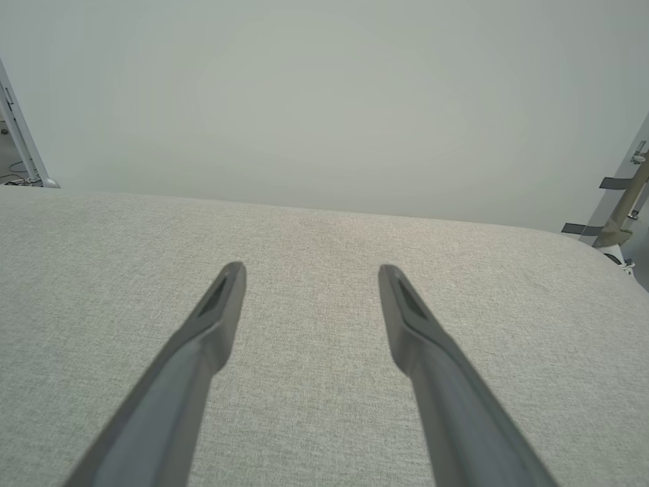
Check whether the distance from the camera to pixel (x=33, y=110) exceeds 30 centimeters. Yes
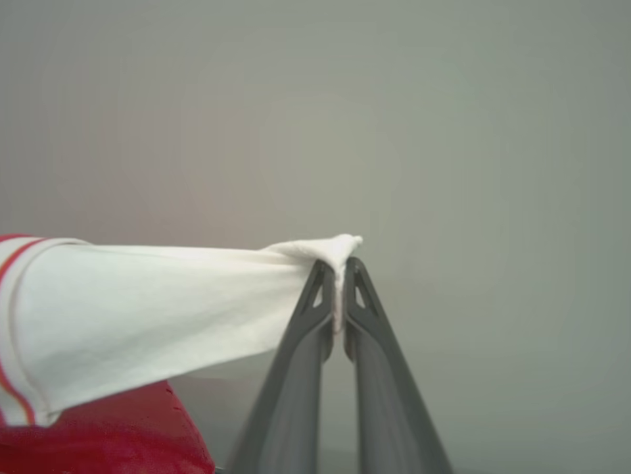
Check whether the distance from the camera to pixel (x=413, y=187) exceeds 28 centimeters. No
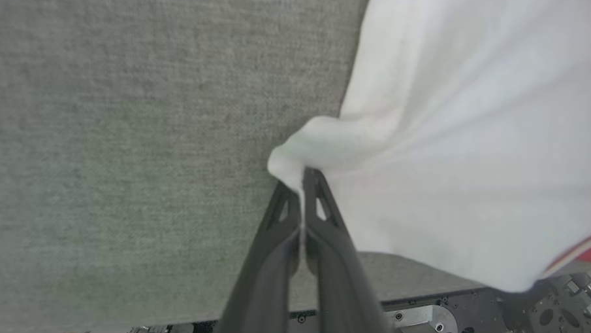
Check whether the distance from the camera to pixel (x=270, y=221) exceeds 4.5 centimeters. Yes
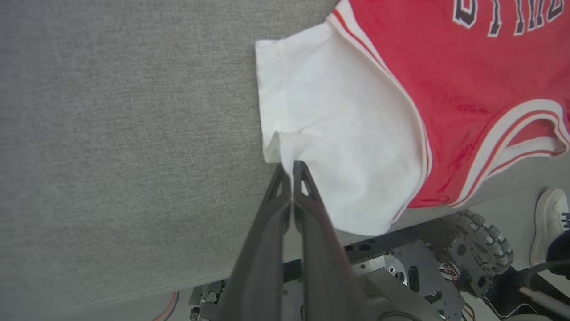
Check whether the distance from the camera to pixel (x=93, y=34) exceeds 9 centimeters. Yes
